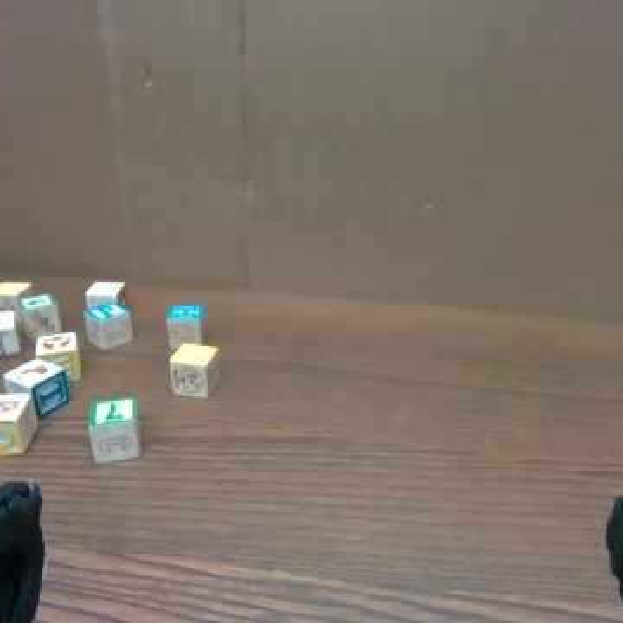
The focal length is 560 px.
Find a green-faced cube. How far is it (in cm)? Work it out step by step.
Pixel: (113, 421)
Endpoints: (110, 398), (117, 458)
Size in pixels = sqrt((117 - 110)^2 + (458 - 398)^2) = 60 px
True size: about 4.1 cm
Depth = focal length * true size / size in pixels = 560 * 4.1 / 60 = 38.3 cm
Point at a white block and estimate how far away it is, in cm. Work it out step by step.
Pixel: (194, 362)
Endpoints: (194, 345), (194, 395)
Size in pixels = 395 - 345 = 50 px
True size: about 4.0 cm
Depth = focal length * true size / size in pixels = 560 * 4.0 / 50 = 44.8 cm
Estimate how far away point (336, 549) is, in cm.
32.0
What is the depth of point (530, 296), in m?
0.619
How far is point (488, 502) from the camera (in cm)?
35.7
